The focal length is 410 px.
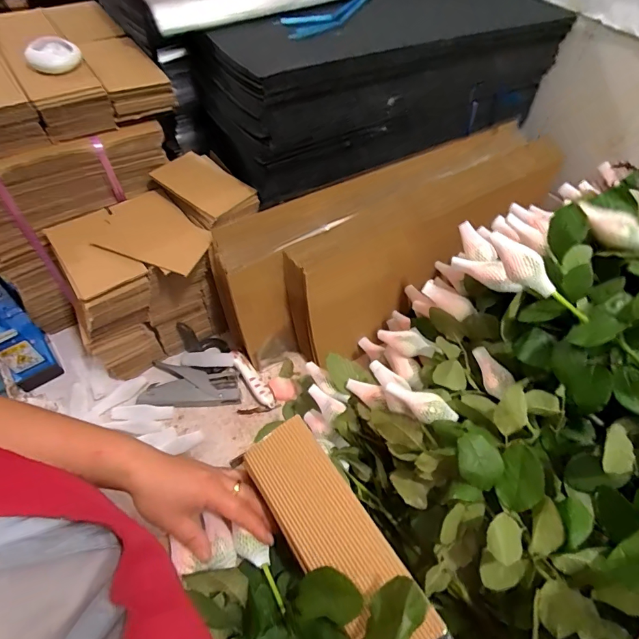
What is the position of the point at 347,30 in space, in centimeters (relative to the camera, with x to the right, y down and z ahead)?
(4.0, -40.5, 57.6)

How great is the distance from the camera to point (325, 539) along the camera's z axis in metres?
0.369

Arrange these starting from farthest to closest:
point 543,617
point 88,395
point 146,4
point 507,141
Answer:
point 507,141, point 88,395, point 146,4, point 543,617

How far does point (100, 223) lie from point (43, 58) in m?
0.191

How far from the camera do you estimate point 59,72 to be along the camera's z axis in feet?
1.601

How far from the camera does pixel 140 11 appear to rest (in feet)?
1.706

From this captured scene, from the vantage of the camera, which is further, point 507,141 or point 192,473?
point 507,141

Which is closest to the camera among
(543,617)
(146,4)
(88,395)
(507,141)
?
(543,617)

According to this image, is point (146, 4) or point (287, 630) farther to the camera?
point (146, 4)

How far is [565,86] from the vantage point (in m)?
0.714

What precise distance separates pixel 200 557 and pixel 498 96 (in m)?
0.790

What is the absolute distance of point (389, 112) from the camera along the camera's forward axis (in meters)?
0.573

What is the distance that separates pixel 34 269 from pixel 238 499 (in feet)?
1.488

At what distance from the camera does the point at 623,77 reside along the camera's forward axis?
650 mm

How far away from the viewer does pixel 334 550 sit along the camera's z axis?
365 mm

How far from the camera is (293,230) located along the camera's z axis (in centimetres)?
56.1

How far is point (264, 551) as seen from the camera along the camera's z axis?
0.390 m

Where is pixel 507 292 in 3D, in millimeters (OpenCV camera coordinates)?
(221, -32, 485)

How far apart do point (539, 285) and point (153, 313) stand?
492 millimetres

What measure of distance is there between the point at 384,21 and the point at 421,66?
153 millimetres

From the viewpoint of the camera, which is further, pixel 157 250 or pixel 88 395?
pixel 88 395

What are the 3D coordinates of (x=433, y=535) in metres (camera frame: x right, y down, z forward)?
(0.116, 0.220, 0.419)

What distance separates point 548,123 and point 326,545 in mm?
806
